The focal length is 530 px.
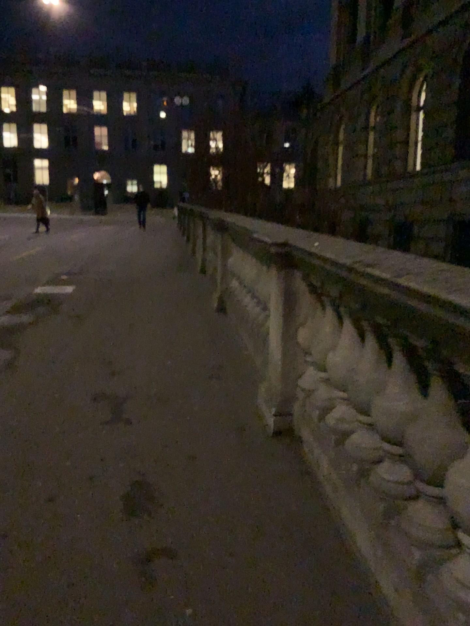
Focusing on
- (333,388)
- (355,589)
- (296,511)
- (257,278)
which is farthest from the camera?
(257,278)

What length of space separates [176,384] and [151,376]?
0.23 meters

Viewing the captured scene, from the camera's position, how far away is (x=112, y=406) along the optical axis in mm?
3227

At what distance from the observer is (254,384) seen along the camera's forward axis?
3611mm

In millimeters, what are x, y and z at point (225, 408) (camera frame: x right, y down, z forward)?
(-54, 624, 3201)

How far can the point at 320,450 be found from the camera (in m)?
2.36

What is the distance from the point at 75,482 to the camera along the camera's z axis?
238 cm

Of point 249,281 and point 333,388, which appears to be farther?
point 249,281

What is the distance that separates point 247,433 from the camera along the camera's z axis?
286cm

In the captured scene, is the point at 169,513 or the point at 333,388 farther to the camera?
the point at 333,388

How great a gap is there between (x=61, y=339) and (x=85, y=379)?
1.08 meters

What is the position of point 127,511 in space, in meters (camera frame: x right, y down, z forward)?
(-0.44, 0.84, 2.16)

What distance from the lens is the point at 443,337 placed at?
52.2 inches

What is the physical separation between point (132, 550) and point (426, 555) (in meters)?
1.03

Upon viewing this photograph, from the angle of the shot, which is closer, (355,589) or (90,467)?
(355,589)

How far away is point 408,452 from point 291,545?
2.22 feet

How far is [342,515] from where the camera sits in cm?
200

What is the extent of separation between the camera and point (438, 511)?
1533 mm

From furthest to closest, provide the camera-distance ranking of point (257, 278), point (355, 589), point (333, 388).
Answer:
point (257, 278)
point (333, 388)
point (355, 589)

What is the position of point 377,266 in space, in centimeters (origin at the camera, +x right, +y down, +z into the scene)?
(45, -12, 164)

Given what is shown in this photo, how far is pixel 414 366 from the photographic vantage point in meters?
1.63

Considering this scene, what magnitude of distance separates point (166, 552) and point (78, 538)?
358mm

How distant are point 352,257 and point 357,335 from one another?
1.48 feet
